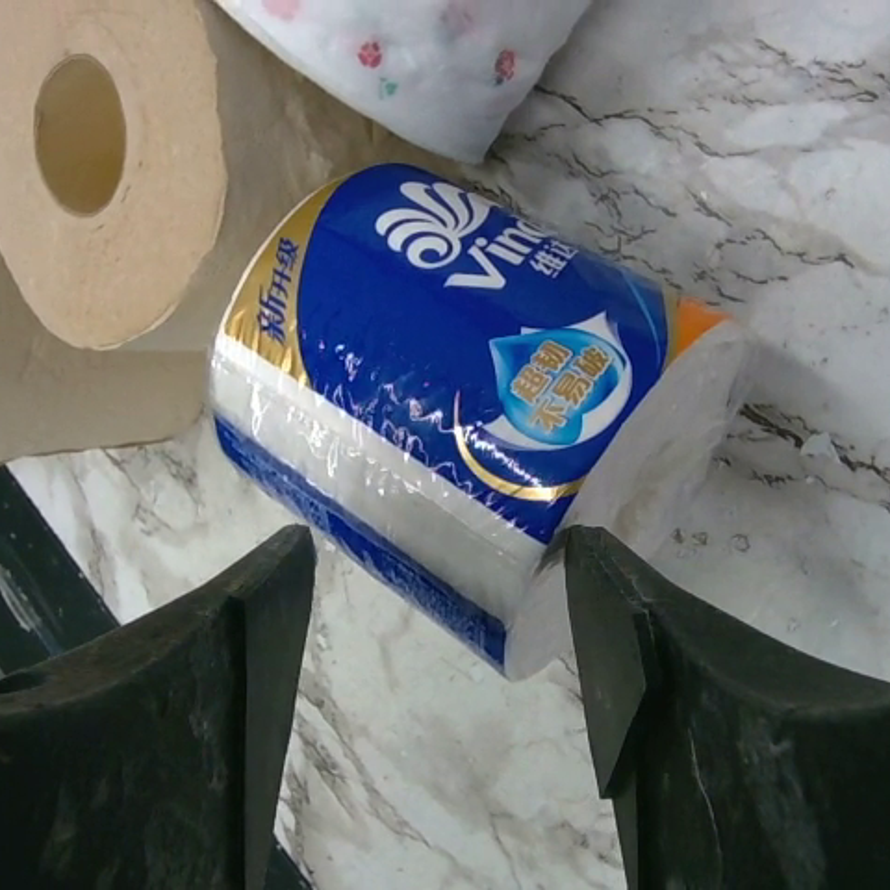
By how much should the gripper move forward to bring its tips level with the white dotted paper towel roll at [438, 69], in inches? Roughly is fine. Return JSON.

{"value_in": 4}

